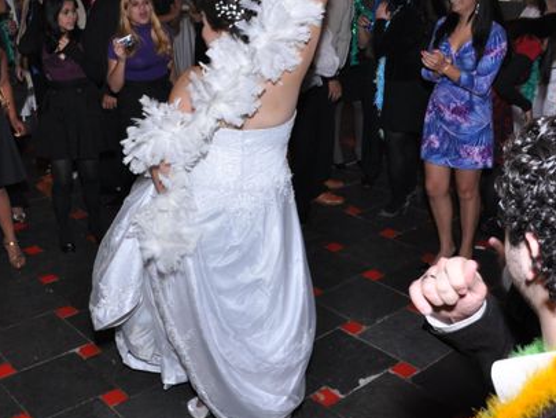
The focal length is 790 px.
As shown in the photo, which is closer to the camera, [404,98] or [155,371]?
[155,371]

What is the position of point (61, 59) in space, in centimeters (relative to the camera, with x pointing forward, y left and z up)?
(423, 119, 82)

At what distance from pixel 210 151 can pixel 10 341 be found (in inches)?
63.6

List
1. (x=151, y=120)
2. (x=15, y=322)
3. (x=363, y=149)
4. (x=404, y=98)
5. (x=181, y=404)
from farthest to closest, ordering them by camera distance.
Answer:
(x=363, y=149) > (x=404, y=98) > (x=15, y=322) > (x=181, y=404) > (x=151, y=120)

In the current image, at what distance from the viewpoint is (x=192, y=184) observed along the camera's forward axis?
2.83 meters

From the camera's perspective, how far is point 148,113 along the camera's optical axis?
9.23 ft

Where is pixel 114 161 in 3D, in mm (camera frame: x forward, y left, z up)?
(5224, 1099, 318)

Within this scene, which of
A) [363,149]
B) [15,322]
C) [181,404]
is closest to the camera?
[181,404]

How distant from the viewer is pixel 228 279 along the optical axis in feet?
9.49

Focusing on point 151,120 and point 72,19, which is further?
point 72,19

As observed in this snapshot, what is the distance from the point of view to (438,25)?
406 cm

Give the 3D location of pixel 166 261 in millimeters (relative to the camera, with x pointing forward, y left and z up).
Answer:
(2821, 400, -190)

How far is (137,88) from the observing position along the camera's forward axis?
4430mm

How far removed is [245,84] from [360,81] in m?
2.97

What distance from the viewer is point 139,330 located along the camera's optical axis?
3.34m

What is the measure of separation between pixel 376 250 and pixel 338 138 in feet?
4.94

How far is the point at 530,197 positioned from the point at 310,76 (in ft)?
10.9

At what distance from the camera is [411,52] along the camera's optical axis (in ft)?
15.0

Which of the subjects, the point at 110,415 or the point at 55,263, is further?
the point at 55,263

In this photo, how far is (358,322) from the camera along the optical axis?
12.8ft

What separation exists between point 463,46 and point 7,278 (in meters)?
2.71

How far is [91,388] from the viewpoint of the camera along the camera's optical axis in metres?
3.36

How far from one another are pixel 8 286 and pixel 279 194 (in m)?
2.00
